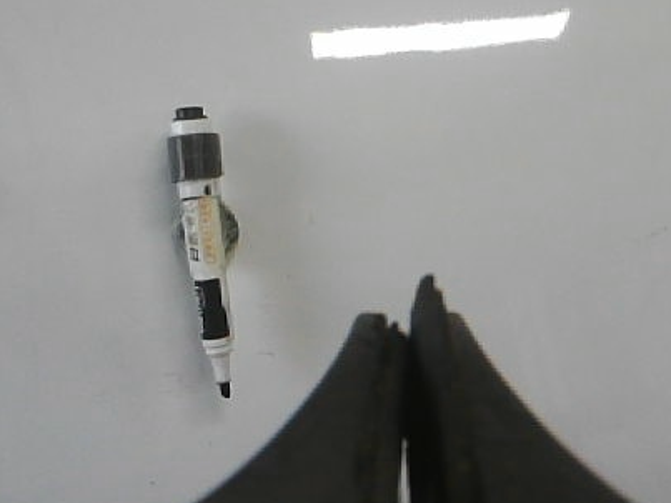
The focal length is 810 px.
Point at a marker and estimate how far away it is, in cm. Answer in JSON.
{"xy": [195, 154], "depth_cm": 38.5}
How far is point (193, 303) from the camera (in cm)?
41.5
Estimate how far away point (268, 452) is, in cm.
8.1
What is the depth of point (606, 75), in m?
0.437
